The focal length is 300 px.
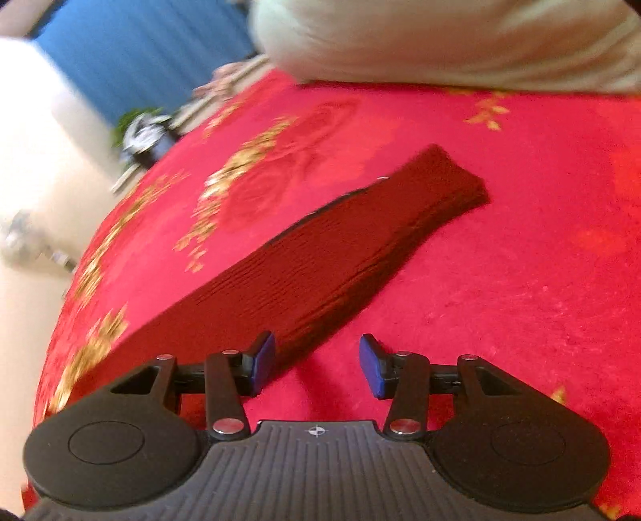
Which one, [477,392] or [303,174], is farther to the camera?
[303,174]

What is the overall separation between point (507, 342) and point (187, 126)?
1802mm

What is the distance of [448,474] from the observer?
0.041 metres

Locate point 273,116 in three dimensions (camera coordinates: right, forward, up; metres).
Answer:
(-0.088, 0.552, 0.311)

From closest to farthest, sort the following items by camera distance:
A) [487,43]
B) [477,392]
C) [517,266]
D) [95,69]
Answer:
[477,392] → [517,266] → [487,43] → [95,69]

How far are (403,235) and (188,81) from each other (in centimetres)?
226.0

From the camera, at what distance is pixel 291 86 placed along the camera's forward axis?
0.646m

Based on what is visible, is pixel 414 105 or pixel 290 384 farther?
pixel 414 105

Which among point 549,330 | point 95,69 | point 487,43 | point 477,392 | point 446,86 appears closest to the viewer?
point 477,392

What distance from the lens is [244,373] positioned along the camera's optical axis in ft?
0.304

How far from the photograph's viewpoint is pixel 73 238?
1.481m

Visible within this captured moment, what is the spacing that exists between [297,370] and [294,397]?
0.060 ft

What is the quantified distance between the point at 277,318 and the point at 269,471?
14.6 cm

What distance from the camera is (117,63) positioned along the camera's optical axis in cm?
143.1

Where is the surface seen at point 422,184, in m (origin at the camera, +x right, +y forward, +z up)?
(0.073, 0.194, 0.058)

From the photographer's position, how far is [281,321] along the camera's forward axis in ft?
0.618

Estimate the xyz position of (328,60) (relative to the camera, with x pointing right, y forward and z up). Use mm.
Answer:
(19, 391, 327)

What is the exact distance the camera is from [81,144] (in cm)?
133.0

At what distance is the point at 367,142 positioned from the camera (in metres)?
0.303

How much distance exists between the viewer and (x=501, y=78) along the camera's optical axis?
231 mm

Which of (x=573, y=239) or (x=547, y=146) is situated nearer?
(x=573, y=239)

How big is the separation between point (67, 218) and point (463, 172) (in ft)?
6.876

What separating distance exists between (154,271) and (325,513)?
1.431ft
